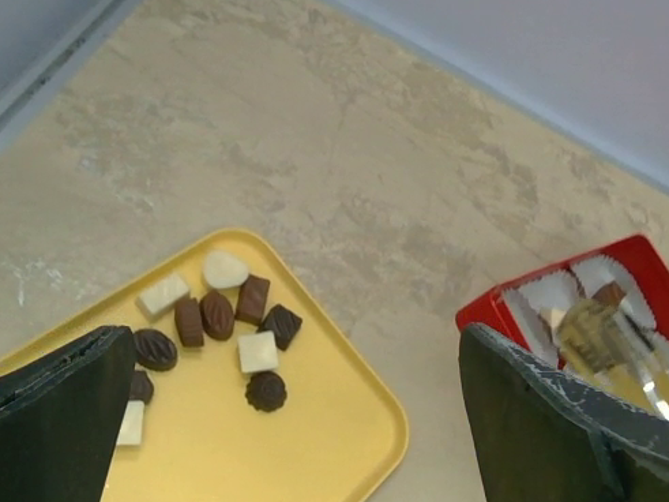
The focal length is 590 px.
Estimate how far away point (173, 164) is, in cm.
48.8
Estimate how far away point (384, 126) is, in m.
0.590
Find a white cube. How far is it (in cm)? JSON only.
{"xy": [258, 343], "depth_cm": 41.8}
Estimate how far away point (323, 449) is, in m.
0.416
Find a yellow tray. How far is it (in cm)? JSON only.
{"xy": [241, 484], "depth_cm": 38.7}
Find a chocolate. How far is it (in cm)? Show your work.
Pixel: (217, 315)
Opposite edges: (217, 291), (217, 338)
Apparent span = 338 - 291 = 47 px
True span ≈ 3.4 cm
Distance from the camera = focal length * true span / apparent span = 590 * 3.4 / 47 = 42.7 cm
